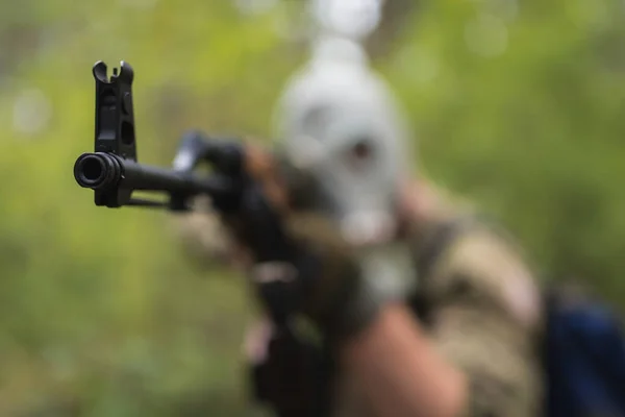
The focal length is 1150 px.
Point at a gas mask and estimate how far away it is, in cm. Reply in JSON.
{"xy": [347, 142], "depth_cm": 145.3}
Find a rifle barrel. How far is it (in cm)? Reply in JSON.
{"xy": [139, 176], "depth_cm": 86.0}
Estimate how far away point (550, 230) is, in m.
1.916
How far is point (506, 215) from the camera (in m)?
1.936
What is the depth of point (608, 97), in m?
1.913
